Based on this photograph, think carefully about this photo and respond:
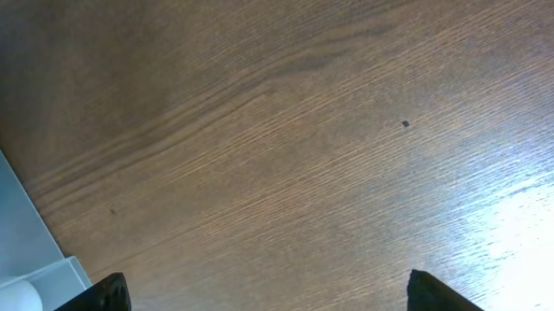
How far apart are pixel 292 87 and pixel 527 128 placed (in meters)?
0.17

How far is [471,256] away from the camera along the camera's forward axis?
0.904ft

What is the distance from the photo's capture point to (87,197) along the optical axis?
0.31 meters

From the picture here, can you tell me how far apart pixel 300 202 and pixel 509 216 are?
15.8 cm

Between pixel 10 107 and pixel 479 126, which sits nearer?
pixel 479 126

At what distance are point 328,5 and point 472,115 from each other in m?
0.14

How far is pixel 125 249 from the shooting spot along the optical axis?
30.8cm

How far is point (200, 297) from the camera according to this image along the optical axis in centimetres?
30.4

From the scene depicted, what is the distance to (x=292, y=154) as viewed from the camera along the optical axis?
11.15 inches

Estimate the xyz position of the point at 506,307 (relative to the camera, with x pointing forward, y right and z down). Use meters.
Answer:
(0.276, 0.179, 0.119)

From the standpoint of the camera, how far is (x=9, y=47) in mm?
302

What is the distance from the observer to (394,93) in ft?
0.89

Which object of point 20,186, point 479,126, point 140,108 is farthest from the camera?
point 20,186

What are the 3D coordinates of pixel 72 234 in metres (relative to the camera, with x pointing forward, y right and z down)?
(0.313, -0.190, 0.073)

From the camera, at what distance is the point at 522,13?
25.6 centimetres

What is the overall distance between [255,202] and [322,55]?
129mm

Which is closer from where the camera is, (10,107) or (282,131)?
(282,131)

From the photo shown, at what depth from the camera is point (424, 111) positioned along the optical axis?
269 millimetres

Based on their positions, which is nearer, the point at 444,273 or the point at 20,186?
the point at 444,273

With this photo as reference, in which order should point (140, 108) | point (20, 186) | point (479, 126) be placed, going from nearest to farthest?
point (479, 126)
point (140, 108)
point (20, 186)

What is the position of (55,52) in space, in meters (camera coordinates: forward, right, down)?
(0.297, -0.195, -0.091)

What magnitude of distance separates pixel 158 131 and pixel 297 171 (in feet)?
0.40

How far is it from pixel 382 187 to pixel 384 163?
20mm
